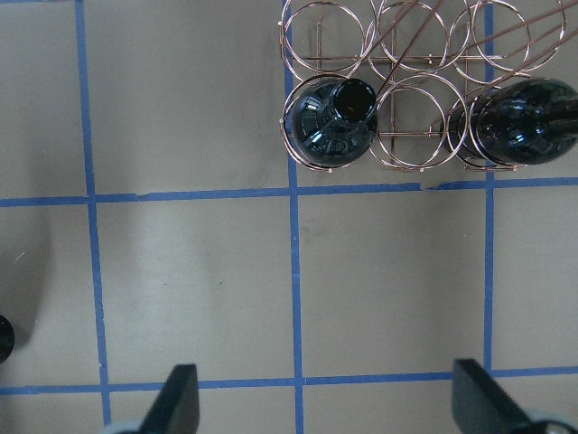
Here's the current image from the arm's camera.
**What side-to-side motion aligns the claw with the racked bottle near [331, 104] in cm?**
right by 1.2

**Distance from the jaw tips to the racked bottle near [331, 104] along the approach axis in cm? Number only.**
10.0

**Determine the vertical component, in the gripper camera image, of the racked bottle near [331, 104]'s offset from the gripper's pointing line. I need it in cm.**
up by 11.7

